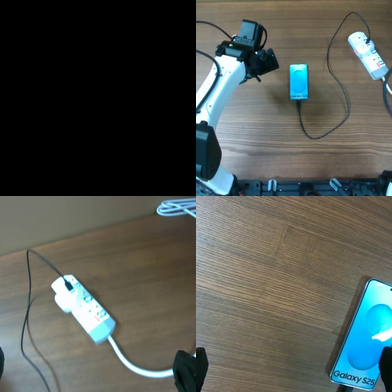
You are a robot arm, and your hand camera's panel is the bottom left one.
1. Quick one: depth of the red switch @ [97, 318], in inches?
16.4 inches.
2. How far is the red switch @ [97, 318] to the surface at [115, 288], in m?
I get 0.109 metres.
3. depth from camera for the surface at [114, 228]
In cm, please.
59.4 centimetres, roughly.
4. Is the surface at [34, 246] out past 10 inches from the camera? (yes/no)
yes
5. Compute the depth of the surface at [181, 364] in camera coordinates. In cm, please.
Looks like 8.9 centimetres.
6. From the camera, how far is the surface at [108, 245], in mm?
Maybe 560 millimetres.
